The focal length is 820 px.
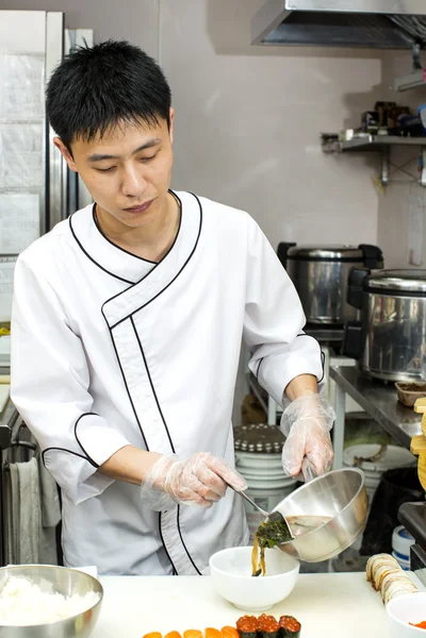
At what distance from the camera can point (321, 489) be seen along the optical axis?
4.33ft

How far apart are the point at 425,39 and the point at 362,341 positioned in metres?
1.09

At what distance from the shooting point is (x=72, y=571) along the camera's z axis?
45.7 inches

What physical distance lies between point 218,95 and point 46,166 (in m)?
1.61

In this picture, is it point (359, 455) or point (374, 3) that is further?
point (359, 455)

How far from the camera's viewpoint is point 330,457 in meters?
1.42

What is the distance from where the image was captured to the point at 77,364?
1.50 meters

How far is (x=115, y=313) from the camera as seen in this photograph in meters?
1.50

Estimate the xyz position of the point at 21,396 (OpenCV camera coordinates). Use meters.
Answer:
(-0.35, 0.14, 1.49)

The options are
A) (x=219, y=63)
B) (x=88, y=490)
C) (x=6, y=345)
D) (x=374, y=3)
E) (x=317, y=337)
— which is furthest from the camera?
(x=219, y=63)

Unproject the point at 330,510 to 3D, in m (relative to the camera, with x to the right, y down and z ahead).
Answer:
(0.19, 0.31, 1.31)

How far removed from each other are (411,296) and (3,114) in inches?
62.0

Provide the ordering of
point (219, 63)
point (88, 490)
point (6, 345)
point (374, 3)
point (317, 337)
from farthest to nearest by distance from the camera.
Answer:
point (219, 63), point (317, 337), point (6, 345), point (374, 3), point (88, 490)

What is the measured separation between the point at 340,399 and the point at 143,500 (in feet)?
5.08

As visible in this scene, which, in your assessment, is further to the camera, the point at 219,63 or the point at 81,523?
the point at 219,63

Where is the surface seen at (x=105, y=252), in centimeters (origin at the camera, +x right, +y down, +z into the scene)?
(-20, -13, 154)

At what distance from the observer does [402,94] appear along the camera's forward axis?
4098 millimetres

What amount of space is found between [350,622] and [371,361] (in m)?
1.54

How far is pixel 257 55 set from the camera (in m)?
4.30

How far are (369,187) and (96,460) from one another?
3368 mm

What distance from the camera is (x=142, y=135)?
136 centimetres

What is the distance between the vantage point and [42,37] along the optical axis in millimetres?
2904

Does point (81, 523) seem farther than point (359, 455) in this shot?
No
